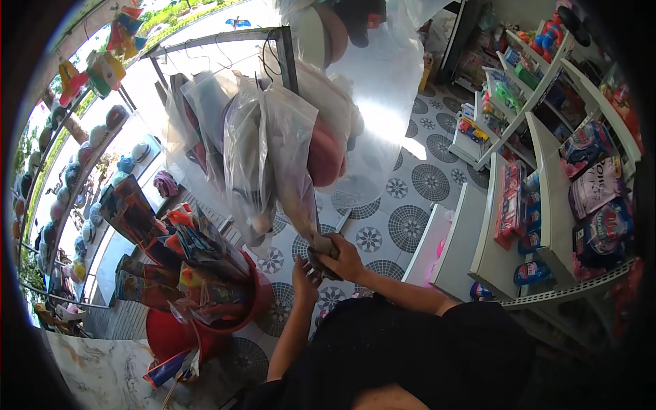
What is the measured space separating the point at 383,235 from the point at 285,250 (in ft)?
2.296

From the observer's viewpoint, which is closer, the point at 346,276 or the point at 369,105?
the point at 346,276

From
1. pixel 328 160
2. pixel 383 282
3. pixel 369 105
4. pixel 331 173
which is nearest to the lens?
pixel 383 282

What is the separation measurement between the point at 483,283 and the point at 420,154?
57.63 inches

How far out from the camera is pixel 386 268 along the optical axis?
4.448ft

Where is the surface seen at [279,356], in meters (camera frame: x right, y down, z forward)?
(-0.118, 0.336, 0.376)

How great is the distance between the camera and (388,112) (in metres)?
0.979

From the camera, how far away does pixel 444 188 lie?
5.433 ft

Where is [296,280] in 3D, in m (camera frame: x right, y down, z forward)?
(-0.081, 0.170, 0.468)

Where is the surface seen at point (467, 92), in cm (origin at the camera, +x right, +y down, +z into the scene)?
(212.2, -180.8, 236.2)

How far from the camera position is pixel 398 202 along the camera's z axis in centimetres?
157.0

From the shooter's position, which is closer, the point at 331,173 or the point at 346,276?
the point at 346,276

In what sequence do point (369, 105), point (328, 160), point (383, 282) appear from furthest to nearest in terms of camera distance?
point (369, 105) > point (328, 160) > point (383, 282)

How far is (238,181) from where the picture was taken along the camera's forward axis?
375 millimetres

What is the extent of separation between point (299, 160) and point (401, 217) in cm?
135.3

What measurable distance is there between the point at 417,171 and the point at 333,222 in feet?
2.904

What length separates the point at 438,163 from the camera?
1.772 meters

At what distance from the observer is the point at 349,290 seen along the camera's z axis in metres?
1.266

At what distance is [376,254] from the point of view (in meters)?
1.384

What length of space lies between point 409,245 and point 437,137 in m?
1.286

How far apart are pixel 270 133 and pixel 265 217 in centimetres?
16.7

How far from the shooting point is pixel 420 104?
7.138 feet

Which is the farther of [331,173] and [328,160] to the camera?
[331,173]
